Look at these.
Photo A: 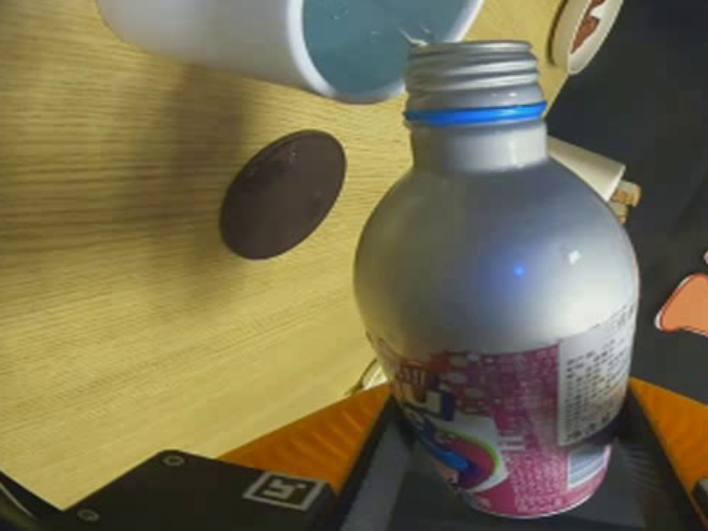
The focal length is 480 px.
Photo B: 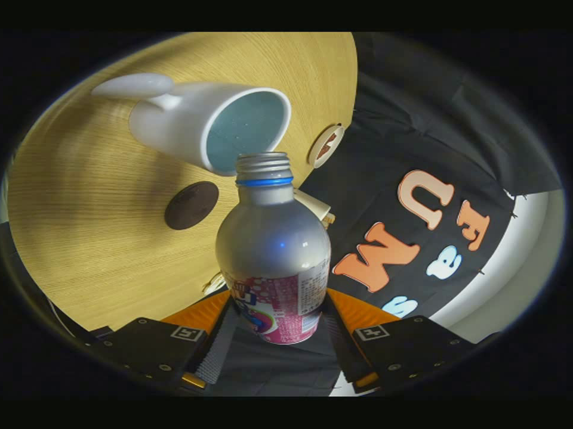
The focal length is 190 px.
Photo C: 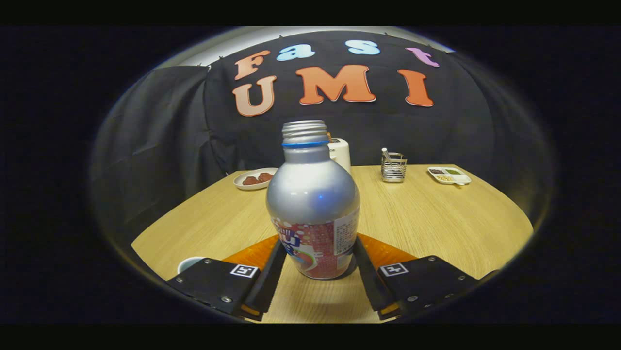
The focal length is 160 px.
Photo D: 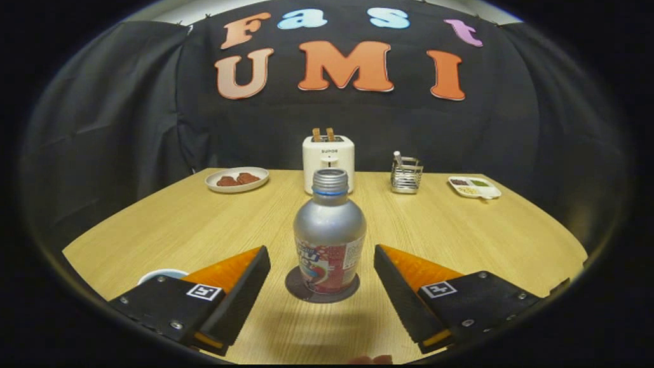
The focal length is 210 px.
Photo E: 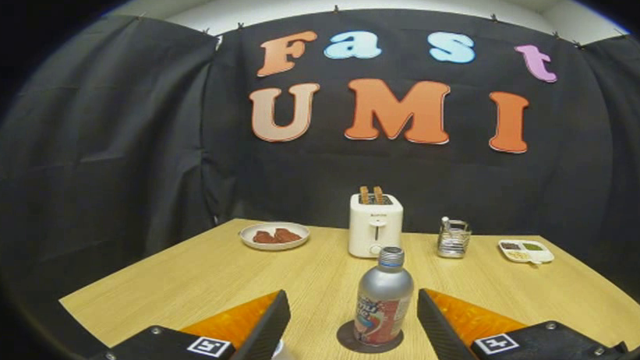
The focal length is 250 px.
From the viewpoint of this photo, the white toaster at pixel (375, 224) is 0.608 m away.
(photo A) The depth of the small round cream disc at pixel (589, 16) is 0.517 m.
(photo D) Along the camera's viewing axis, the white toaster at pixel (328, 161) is 0.545 m out.
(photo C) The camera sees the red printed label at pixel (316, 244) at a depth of 0.103 m.
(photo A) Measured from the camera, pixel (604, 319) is 0.087 m away.
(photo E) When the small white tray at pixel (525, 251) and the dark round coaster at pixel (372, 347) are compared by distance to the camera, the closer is the dark round coaster.
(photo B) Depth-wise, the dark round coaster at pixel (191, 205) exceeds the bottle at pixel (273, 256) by 0.202 m.
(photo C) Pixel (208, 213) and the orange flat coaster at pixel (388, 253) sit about 0.502 m from each other.
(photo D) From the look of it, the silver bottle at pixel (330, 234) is 0.176 m from the camera.
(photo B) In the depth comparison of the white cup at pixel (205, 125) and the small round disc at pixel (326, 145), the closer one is the white cup.
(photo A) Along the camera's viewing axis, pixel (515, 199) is 0.088 m out.
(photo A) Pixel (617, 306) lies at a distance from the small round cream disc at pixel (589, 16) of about 0.647 m.
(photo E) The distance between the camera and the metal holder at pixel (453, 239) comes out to 0.596 m.
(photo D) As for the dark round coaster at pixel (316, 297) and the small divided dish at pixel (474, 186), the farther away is the small divided dish.
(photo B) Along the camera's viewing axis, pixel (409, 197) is 0.808 m out.
